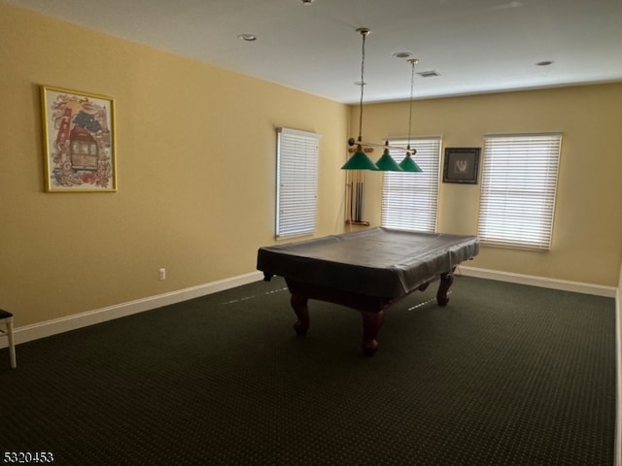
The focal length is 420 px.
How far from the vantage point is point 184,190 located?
445 centimetres

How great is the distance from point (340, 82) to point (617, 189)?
351 cm

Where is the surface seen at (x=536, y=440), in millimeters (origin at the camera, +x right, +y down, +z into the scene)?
(1198, 1100, 2234)

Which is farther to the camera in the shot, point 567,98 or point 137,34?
point 567,98

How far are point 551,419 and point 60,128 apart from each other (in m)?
4.03

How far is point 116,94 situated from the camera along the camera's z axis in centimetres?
376

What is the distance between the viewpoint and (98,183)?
12.1 ft

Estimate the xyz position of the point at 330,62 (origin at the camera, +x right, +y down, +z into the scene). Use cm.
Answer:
(20, -174, 429)

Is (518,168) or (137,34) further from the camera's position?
(518,168)

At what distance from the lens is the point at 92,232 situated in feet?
12.2

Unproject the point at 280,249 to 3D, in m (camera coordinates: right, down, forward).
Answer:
(-0.25, 0.14, 3.43)

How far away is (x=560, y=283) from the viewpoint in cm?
535

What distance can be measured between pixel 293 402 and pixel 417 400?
0.77m

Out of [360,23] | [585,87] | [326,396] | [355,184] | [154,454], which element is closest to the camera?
[154,454]

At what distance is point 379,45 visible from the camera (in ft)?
12.0

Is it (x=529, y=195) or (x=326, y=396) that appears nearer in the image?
(x=326, y=396)

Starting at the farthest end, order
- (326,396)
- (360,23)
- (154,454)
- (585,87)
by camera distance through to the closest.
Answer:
(585,87)
(360,23)
(326,396)
(154,454)

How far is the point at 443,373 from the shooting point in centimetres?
300

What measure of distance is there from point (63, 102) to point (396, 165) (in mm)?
2886

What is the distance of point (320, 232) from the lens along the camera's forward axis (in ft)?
21.6

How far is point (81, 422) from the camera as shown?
2303mm

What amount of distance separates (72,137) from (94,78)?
0.56m

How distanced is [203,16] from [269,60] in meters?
1.26
